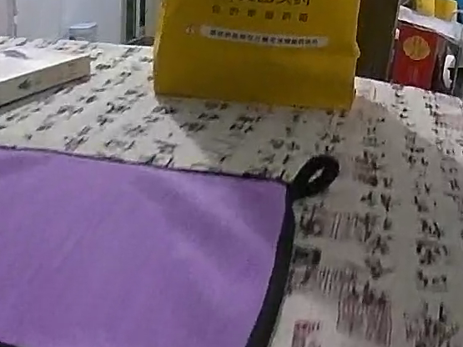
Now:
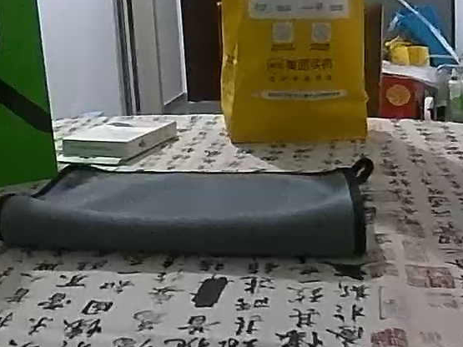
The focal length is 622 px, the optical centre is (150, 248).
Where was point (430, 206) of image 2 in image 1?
[418, 262]
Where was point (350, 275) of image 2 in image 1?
out of view
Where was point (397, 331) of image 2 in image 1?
out of view
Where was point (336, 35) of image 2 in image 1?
out of view
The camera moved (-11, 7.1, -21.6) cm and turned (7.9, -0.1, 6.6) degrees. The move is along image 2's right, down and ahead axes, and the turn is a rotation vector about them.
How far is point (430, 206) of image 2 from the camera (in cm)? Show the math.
In image 1: (418, 262)
Lens distortion: too large to triangulate
Depth ≈ 52.4 cm
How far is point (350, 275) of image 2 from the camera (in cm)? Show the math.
In image 1: out of view, so can't triangulate
Depth ≈ 41.3 cm
